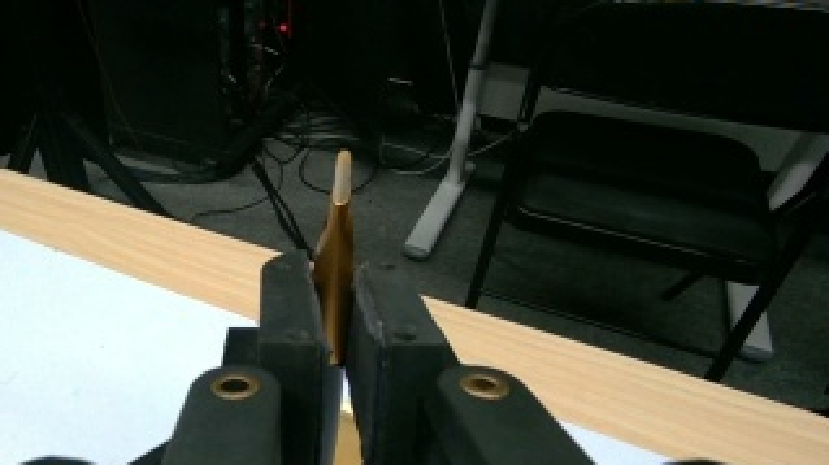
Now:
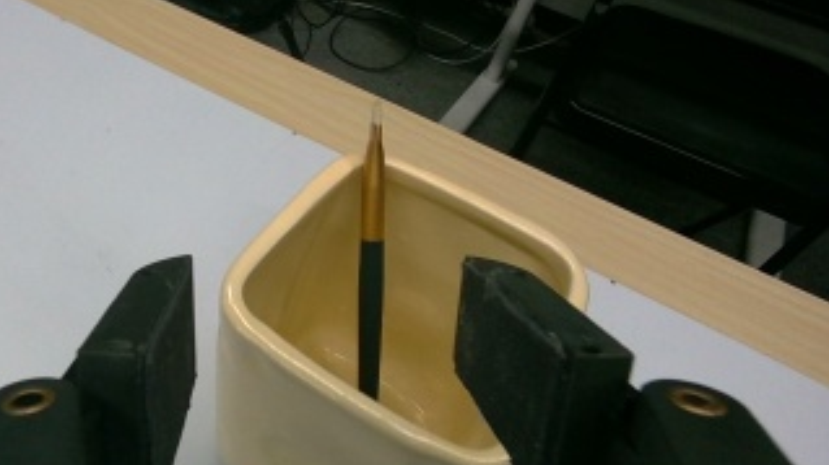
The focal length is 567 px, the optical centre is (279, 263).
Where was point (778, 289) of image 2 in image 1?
[699, 388]
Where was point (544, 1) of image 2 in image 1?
[482, 111]
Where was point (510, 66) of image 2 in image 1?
[468, 168]
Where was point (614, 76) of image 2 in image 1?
[552, 179]
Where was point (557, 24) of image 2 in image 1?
[500, 125]
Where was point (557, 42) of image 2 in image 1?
[505, 141]
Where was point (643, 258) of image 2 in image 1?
[575, 379]
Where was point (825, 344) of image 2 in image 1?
[745, 434]
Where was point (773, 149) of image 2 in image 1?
[707, 221]
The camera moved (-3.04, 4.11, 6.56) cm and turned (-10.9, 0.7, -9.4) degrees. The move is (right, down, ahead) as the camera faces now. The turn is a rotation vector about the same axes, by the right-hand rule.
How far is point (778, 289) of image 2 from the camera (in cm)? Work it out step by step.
Same point in image 1: (699, 388)
Lens distortion: small
Corrected for the turn = (699, 388) rotated by (10.9, -0.7, 9.4) degrees = (658, 341)
Shift in x = 658 - 778 = -120 px
Pixels from centre = 658 - 279 = 379 px
Depth = (focal length * move right - pixels from centre * move ahead) / shift = (567 * (-3.04) - 379 * 6.56) / (-120) = (-1723.68 - 2486.24) / (-120) = -4209.92 / (-120) = 35.1 cm
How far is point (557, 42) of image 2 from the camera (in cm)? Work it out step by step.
Same point in image 1: (505, 141)
Lens distortion: small
Corrected for the turn = (505, 141) rotated by (10.9, -0.7, 9.4) degrees = (536, 65)
Shift in y = 65 - 42 = 23 px
Pixels from centre = 65 - 263 = -198 px
Depth = (focal length * move down - pixels from centre * move ahead) / shift = (567 * 4.11 - (-198) * 6.56) / 23 = (2330.37 - (-1298.88)) / 23 = 3629.25 / 23 = 157.8 cm
